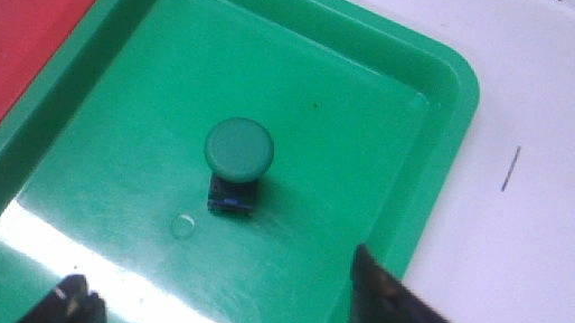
If the camera panned left, would the green tray at x=88, y=183's distance from the centre of the view grow?
no
Would cropping away the left half of the photo leave the part of the green tray at x=88, y=183 in it?
no
